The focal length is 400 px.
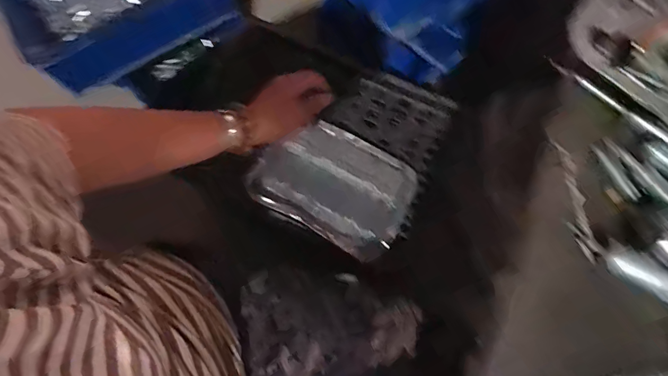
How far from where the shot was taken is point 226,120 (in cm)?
47.2

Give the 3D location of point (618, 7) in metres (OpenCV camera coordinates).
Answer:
(0.249, -0.158, 0.349)

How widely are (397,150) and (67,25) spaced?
0.773m

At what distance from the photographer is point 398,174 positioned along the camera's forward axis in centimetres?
69.1

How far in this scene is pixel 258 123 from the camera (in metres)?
0.489

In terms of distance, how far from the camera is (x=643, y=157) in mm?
355

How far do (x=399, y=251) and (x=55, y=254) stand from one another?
22.73 inches

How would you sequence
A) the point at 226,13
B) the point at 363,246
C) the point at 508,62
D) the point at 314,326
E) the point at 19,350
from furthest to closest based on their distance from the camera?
the point at 508,62, the point at 226,13, the point at 363,246, the point at 314,326, the point at 19,350

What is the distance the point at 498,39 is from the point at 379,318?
819mm

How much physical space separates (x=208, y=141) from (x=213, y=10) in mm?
529

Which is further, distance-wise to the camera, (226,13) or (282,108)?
(226,13)

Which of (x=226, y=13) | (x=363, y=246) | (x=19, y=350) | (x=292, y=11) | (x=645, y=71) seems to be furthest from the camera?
(x=292, y=11)

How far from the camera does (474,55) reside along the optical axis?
1028 millimetres

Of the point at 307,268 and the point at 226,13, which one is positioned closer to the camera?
the point at 307,268

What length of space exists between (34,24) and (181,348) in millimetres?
860

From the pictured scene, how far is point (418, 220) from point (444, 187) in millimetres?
77

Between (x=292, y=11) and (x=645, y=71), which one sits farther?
(x=292, y=11)

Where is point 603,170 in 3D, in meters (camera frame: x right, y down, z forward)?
(0.242, -0.015, 0.359)

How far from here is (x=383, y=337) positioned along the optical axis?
1.521ft

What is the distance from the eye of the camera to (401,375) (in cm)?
48.8

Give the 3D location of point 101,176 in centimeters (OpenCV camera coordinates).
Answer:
(-26.3, -1.3, 45.1)

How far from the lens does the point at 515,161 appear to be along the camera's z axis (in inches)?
27.36

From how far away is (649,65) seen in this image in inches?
12.89
